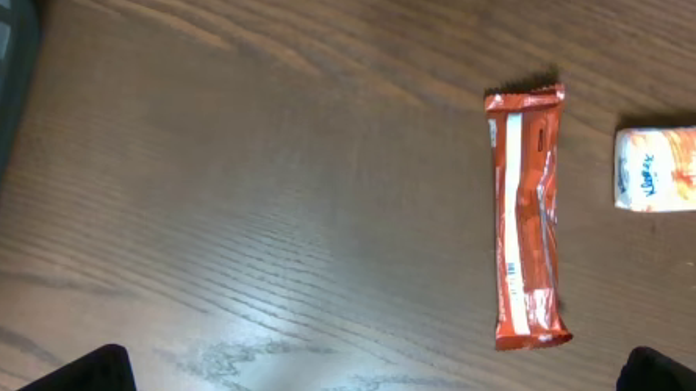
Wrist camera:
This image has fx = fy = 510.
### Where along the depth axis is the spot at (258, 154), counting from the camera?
355 mm

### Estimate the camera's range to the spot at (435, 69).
347 mm

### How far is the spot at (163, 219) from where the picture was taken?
361 mm

